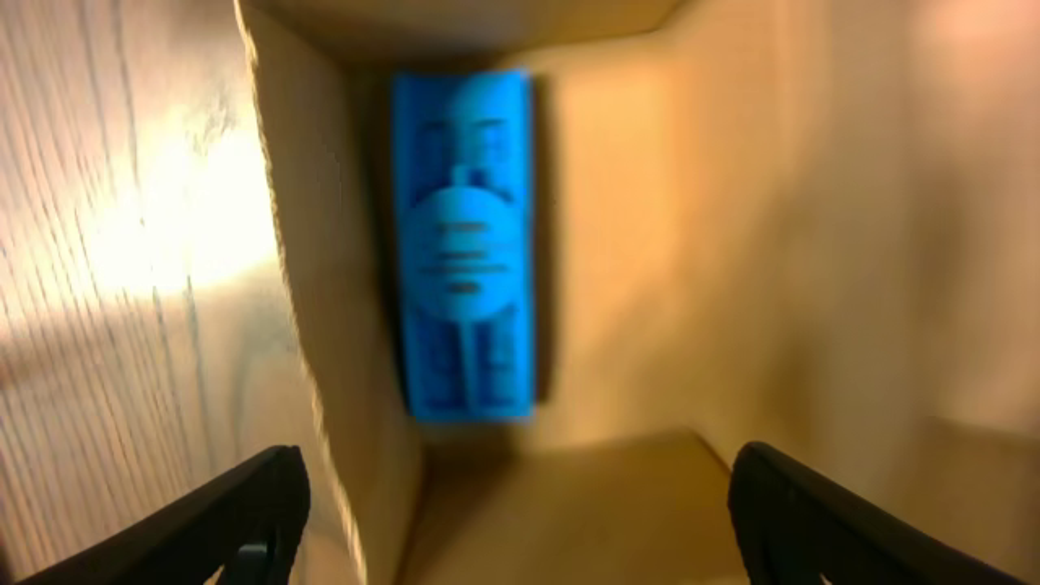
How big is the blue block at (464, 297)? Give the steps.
Real span ≈ 14.2 cm
Edges: (461, 77), (466, 422)
Span in pixels = √((466 − 461)² + (422 − 77)²) = 345 px
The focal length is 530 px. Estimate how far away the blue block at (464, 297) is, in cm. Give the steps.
Depth = focal length × real span ÷ span in pixels = 530 × 14.2 ÷ 345 = 21.8 cm
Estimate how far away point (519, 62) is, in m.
0.22
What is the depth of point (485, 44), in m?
0.21
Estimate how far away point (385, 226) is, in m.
0.23
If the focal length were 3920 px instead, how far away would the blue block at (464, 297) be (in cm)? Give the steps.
Depth = focal length × real span ÷ span in pixels = 3920 × 14.2 ÷ 345 = 161.3 cm
